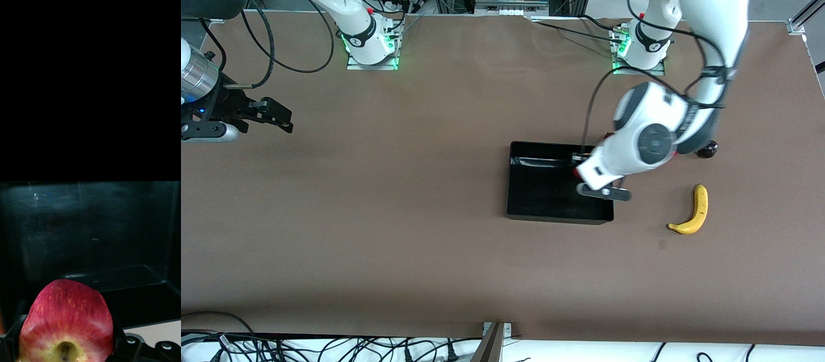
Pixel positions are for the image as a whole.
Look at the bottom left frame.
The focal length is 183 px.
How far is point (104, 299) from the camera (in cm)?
35.3
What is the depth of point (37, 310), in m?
0.121
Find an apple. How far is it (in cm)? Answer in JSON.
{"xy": [65, 319], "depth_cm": 11.4}
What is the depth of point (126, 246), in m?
0.348
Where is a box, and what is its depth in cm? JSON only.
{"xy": [88, 232], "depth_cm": 32.7}
